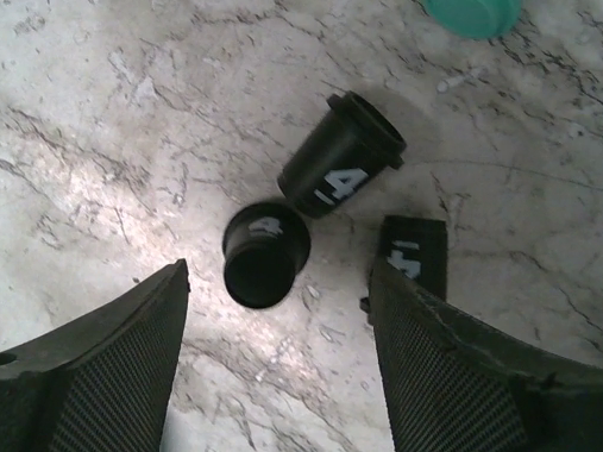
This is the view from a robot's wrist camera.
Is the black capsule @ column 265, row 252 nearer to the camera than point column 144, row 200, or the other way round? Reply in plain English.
Out of point column 144, row 200 and the black capsule @ column 265, row 252, closest to the camera is the black capsule @ column 265, row 252.

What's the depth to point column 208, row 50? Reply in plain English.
In camera coordinates, point column 208, row 50 has a depth of 18.5 centimetres.

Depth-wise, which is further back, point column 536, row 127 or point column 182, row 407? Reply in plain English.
Measured from the camera, the farther of point column 536, row 127 and point column 182, row 407 is point column 182, row 407.

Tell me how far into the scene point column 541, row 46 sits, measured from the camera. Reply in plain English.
Point column 541, row 46 appears at a camera distance of 18.3 centimetres.

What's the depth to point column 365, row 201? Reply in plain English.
The camera's distance to point column 365, row 201 comes out to 19.7 centimetres.

